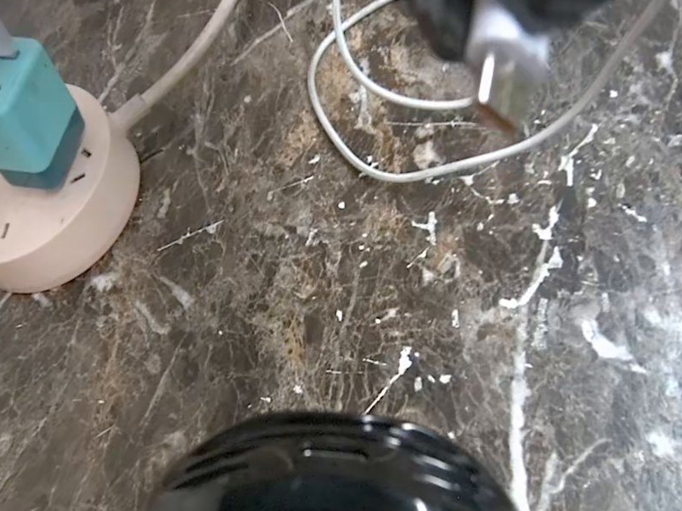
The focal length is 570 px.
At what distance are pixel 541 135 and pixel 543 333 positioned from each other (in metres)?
0.087

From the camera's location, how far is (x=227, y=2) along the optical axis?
1.071 feet

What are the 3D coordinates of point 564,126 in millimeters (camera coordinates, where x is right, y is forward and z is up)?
(98, 261, 52)

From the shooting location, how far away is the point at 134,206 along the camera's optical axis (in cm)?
29.3

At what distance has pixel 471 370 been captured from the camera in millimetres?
220

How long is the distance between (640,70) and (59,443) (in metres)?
0.300

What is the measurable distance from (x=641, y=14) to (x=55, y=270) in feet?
0.977

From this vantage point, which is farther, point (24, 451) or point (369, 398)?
point (24, 451)

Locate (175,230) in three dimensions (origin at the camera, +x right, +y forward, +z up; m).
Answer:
(-0.082, 0.280, 0.010)

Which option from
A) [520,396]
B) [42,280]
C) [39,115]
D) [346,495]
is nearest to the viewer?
[346,495]

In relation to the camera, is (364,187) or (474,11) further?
(364,187)

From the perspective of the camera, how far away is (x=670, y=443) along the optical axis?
195 millimetres

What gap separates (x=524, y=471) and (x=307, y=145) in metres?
0.171

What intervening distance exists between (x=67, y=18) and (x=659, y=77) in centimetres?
34.2

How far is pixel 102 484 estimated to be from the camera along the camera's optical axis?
0.753 feet

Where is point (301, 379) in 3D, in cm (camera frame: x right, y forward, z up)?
(-1.7, 23.3, -4.9)

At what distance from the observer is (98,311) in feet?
0.883

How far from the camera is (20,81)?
9.08 inches

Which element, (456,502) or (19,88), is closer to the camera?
(456,502)

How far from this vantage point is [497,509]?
7.2cm

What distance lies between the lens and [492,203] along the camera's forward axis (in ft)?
0.825

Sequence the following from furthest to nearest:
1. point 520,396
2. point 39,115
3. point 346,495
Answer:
1. point 39,115
2. point 520,396
3. point 346,495

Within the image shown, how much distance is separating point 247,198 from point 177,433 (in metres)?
0.109
